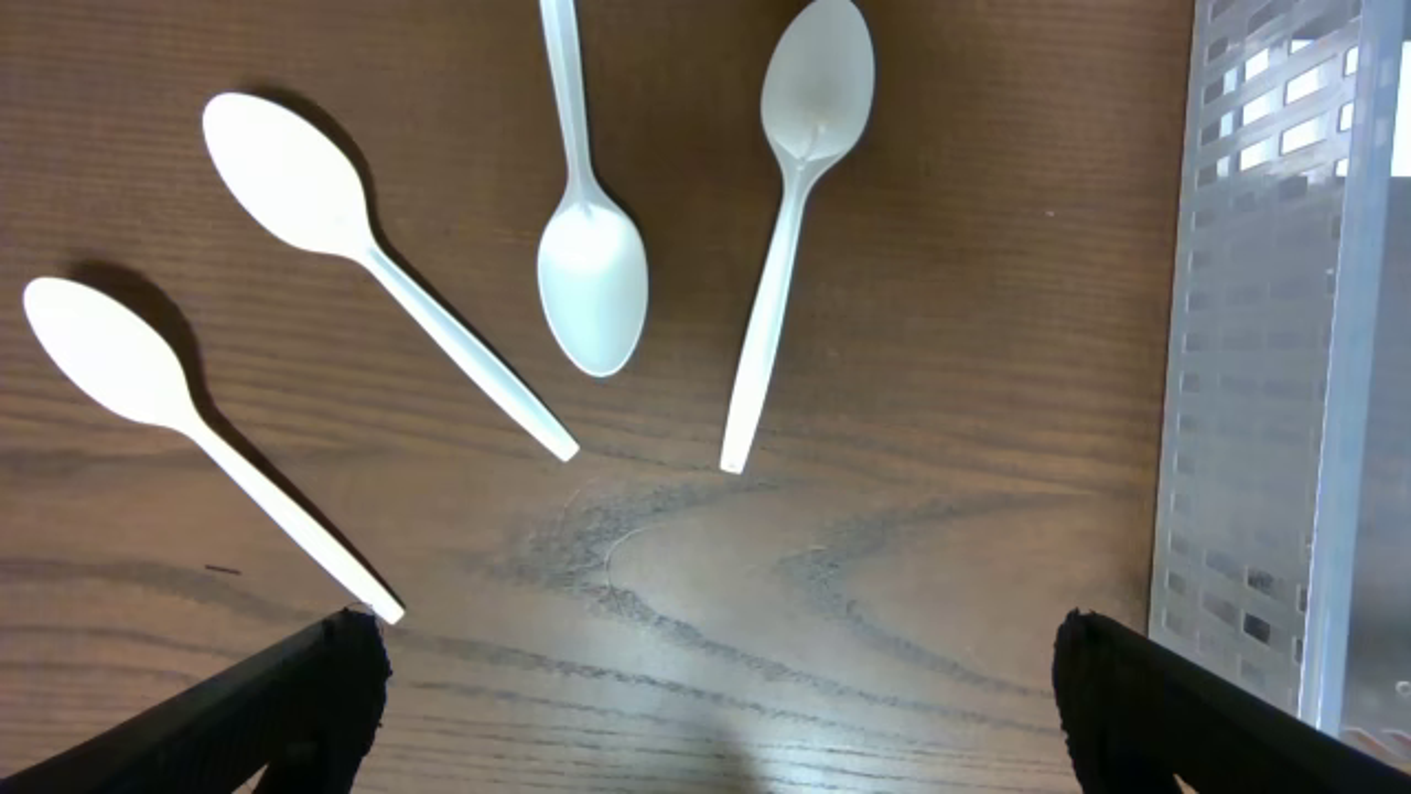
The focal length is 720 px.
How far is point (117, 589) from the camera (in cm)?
26.5
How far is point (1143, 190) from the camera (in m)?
0.247
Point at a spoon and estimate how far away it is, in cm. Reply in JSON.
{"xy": [287, 173], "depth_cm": 24.5}
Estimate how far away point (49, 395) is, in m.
0.261
